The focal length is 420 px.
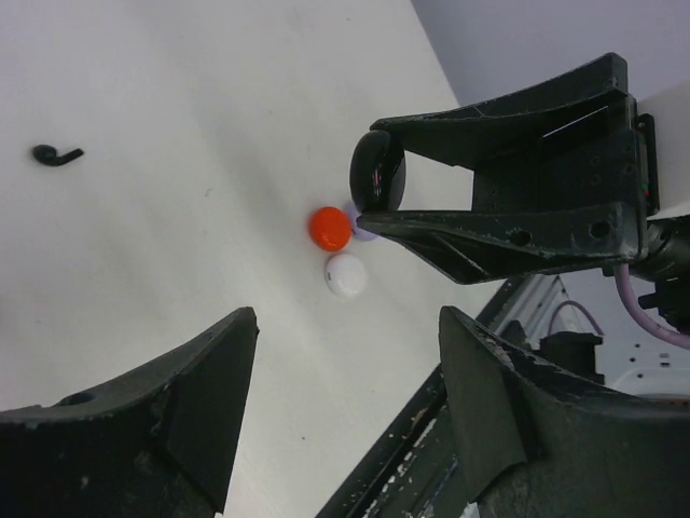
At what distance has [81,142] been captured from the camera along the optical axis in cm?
32.3

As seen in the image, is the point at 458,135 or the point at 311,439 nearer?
the point at 458,135

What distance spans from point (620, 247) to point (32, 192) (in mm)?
361

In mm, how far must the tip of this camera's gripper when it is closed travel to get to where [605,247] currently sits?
112

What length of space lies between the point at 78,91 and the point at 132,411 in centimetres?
35.8

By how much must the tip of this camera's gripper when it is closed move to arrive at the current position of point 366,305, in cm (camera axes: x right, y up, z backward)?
(1.9, -3.5, -33.1)

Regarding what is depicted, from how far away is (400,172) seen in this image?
0.225 m

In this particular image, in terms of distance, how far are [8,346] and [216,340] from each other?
0.251 meters

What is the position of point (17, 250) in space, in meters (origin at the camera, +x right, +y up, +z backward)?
(-0.227, 0.005, -0.283)

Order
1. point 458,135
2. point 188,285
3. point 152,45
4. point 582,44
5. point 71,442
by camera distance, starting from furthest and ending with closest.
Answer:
1. point 582,44
2. point 152,45
3. point 188,285
4. point 458,135
5. point 71,442

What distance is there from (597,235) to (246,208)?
1.022ft

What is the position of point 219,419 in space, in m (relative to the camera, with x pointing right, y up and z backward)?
(-0.033, -0.040, -0.104)

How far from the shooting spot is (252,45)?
0.454 m

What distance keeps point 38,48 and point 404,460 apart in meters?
0.511

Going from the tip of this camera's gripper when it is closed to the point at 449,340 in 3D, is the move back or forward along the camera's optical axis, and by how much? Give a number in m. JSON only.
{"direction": "back", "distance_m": 0.021}

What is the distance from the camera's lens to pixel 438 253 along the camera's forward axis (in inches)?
9.31

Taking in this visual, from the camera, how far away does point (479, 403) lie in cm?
9.8

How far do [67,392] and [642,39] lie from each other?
787mm

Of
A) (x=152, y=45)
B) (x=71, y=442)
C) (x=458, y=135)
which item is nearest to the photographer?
(x=71, y=442)

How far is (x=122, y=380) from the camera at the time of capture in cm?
8.4

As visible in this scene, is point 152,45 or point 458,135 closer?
point 458,135

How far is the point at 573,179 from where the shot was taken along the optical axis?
20.6cm

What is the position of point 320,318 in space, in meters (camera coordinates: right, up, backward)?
(-0.032, -0.063, -0.435)

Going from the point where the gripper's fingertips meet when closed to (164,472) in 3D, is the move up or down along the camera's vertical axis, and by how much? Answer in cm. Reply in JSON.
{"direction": "down", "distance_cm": 1.8}

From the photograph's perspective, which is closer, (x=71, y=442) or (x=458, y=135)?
(x=71, y=442)

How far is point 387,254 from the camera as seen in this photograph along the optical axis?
0.522m

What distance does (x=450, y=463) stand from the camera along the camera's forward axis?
0.508 m
